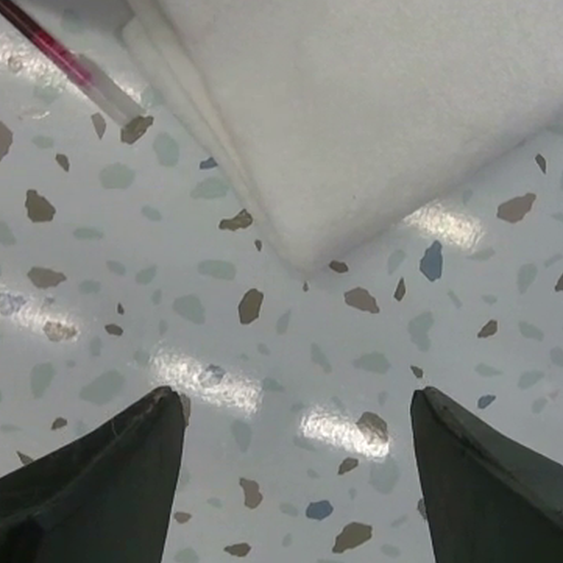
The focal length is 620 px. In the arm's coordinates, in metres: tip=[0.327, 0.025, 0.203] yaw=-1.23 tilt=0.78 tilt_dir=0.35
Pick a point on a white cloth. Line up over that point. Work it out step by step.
White cloth: pixel (348, 75)
Spot straight below the gripper: (304, 322)
Offset right in the image: about 0.022 m
Offset up in the image: about 0.122 m
Image right, in the arm's axes = (cos(yaw), sin(yaw)) = (cos(-1.23), sin(-1.23)) = (0.334, -0.942)
Image up, in the arm's axes = (-sin(yaw), cos(yaw)) = (0.942, 0.334)
Move = offset right * image right + offset up * image up = 0.022 * (0.334, -0.942) + 0.122 * (0.942, 0.334) = (0.122, 0.020) m
New position = tip + move = (0.327, 0.025) + (0.122, 0.020) = (0.449, 0.045) m
Length of the move = sqrt(0.122^2 + 0.020^2) = 0.124 m
Lined up before the move (within 0.02 m)? 0.124 >= 0.02, so no
